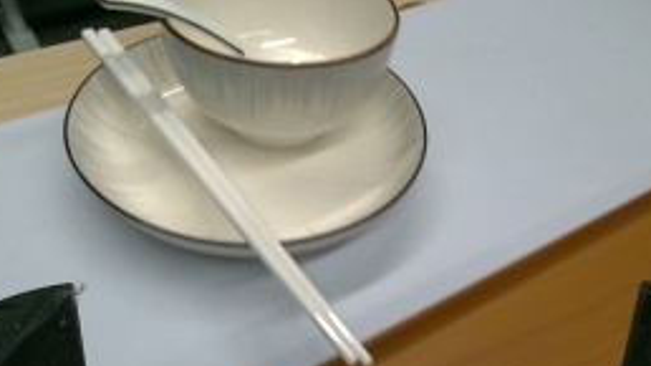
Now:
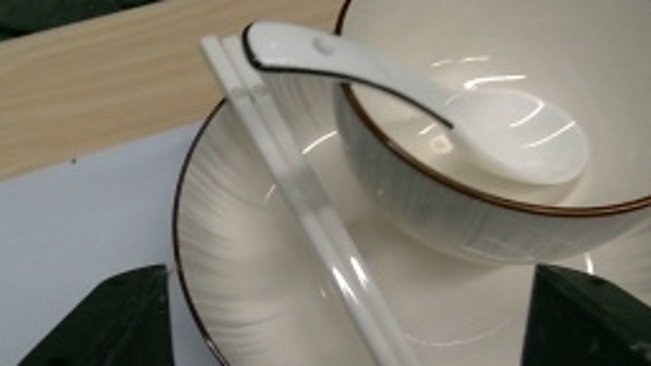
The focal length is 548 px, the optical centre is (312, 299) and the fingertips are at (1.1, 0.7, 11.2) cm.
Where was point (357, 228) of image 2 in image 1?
[205, 141]
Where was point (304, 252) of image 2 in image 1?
[168, 158]
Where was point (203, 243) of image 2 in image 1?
[93, 150]
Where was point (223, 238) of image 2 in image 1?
[108, 152]
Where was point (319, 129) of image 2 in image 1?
[167, 83]
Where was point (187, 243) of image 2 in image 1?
[81, 147]
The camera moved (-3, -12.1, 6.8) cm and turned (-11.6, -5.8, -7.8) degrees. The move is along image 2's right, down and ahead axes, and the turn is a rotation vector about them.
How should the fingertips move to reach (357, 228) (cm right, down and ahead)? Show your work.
In image 1: (205, 141)
Lens distortion: small
Without the rotation = (205, 141) rotated by (11.6, 5.8, 7.8) degrees = (287, 4)
Shift in y = 4 − 228 = -224 px
Pixels from centre = 4 − 299 = -295 px
Depth = (focal length × move down − pixels from centre × move ahead) ÷ shift = (548 × (-12.1) − (-295) × 6.8) ÷ (-224) = (-6630.8 − (-2006)) ÷ (-224) = -4624.8 ÷ (-224) = 20.6 cm
Right of the camera = (x − centre x) × depth ÷ focal length = (357 − 312) × 20.6 ÷ 548 = 1.7 cm
Down from the camera = (y − centre y) × depth ÷ focal length = (228 − 299) × 20.6 ÷ 548 = -2.7 cm
From the fingertips = (right, down, depth) − fingertips = (1.7, -2.7, 20.6) − (1.1, 0.7, 11.2) = (0.6, -3.4, 9.4) cm
Between the fingers? no
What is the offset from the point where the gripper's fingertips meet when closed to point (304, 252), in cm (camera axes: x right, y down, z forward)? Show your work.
In image 1: (168, 158)
Lens distortion: small
Without the rotation = (168, 158) rotated by (11.6, 5.8, 7.8) degrees = (246, 20)
Shift in y = 20 − 252 = -232 px
Pixels from centre = 20 − 299 = -279 px
Depth = (focal length × move down − pixels from centre × move ahead) ÷ shift = (548 × (-12.1) − (-279) × 6.8) ÷ (-232) = (-6630.8 − (-1897.2)) ÷ (-232) = -4733.6 ÷ (-232) = 20.4 cm
Right of the camera = (x − centre x) × depth ÷ focal length = (304 − 312) × 20.4 ÷ 548 = -0.3 cm
Down from the camera = (y − centre y) × depth ÷ focal length = (252 − 299) × 20.4 ÷ 548 = -1.7 cm
From the fingertips = (right, down, depth) − fingertips = (-0.3, -1.7, 20.4) − (1.1, 0.7, 11.2) = (-1.4, -2.4, 9.2) cm
Between the fingers? no
